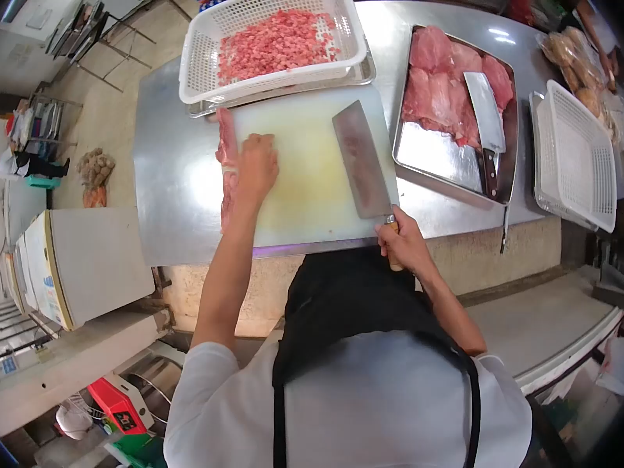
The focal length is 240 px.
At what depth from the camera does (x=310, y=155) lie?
0.492 meters

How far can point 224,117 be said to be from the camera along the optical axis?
1.595ft

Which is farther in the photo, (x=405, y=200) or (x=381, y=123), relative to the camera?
(x=405, y=200)

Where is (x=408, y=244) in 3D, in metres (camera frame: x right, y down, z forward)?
(0.164, 0.018, 0.383)

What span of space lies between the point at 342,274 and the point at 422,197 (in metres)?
0.252

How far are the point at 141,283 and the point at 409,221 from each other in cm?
176.4

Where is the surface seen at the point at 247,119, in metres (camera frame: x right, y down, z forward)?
(-0.152, -0.274, 0.515)

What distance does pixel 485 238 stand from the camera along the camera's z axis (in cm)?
123.7

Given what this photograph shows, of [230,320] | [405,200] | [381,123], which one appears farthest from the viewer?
[405,200]

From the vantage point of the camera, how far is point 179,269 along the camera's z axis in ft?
5.381

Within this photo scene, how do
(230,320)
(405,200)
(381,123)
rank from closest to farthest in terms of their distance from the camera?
1. (230,320)
2. (381,123)
3. (405,200)

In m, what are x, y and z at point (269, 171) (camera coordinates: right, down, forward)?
(-0.081, -0.119, 0.443)

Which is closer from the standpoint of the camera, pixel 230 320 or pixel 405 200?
pixel 230 320

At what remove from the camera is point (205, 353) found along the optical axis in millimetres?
258

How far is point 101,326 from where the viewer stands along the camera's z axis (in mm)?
997

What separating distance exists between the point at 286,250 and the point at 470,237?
1.262 metres

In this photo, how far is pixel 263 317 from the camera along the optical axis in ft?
4.984

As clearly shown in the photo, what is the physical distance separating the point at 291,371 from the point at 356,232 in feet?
1.097

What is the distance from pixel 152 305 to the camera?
1611 millimetres

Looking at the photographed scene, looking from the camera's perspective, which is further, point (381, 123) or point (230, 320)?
point (381, 123)

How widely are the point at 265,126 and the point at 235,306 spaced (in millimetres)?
396

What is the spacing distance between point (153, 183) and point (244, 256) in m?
0.457

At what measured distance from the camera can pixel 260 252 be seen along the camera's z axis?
572mm
